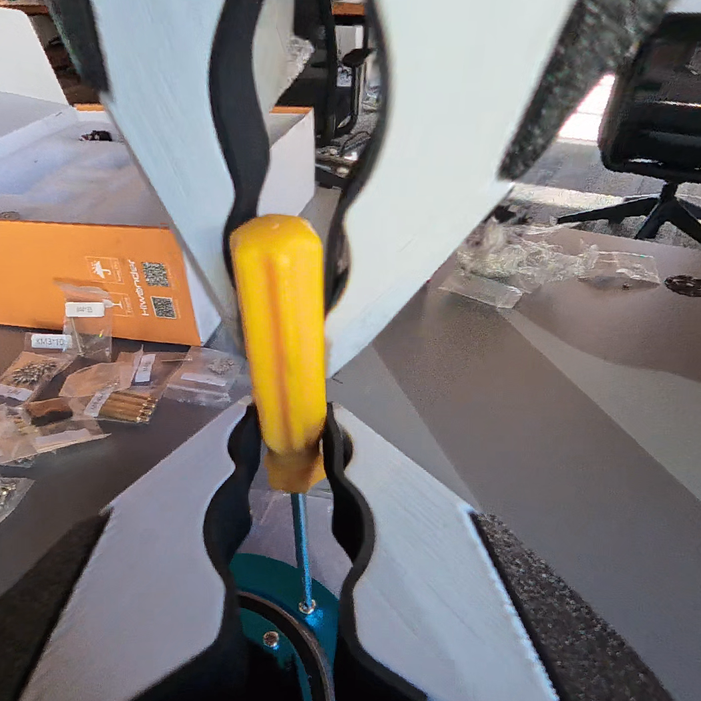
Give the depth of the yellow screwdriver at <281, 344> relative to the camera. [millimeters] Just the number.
104
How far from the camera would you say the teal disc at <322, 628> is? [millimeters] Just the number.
181
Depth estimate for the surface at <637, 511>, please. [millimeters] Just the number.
281
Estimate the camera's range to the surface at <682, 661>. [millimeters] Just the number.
213
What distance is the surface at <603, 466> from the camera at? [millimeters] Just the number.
307
